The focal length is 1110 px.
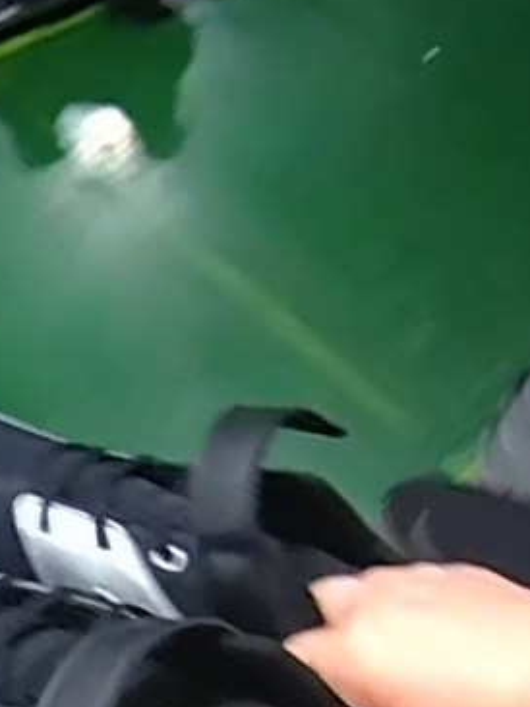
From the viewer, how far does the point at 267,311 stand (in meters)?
0.757

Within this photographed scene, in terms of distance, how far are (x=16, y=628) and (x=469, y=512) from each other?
1.000 ft

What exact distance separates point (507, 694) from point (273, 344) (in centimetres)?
46.3

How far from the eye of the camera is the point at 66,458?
41.8cm

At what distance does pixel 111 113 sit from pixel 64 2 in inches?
4.54

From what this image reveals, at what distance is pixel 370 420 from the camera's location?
72.6 cm

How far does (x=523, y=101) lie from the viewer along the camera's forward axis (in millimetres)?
1135

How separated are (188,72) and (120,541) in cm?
58.6

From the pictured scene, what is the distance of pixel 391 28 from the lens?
43.40 inches

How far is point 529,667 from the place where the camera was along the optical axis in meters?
0.308

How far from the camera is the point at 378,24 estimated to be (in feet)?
3.616

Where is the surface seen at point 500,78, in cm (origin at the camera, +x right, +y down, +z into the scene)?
(22.3, -26.1, 112.8)

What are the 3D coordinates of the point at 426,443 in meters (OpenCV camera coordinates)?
(0.102, 0.058, 0.713)

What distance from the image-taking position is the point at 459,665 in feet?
1.015

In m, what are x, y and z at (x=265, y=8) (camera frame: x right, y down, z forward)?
(-0.002, -0.321, 1.085)

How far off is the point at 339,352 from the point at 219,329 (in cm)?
8.1

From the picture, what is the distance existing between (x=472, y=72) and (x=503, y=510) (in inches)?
25.44

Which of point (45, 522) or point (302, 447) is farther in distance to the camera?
point (302, 447)

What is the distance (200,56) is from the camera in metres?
0.909
